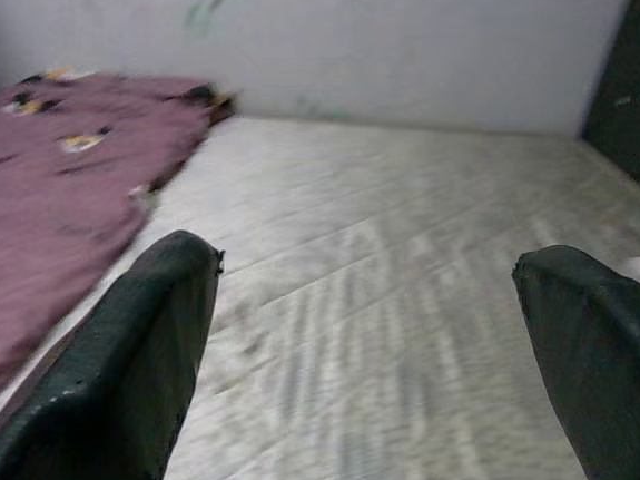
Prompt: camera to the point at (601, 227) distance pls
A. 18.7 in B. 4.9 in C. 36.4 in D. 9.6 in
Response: C. 36.4 in

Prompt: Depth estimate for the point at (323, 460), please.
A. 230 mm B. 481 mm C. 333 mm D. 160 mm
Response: B. 481 mm

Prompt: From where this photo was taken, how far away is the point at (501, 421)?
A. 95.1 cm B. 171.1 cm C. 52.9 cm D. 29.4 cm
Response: C. 52.9 cm

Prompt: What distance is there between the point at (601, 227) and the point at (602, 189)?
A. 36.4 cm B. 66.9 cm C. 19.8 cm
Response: C. 19.8 cm

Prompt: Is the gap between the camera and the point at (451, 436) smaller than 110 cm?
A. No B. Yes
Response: B. Yes

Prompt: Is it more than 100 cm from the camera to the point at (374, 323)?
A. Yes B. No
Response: B. No

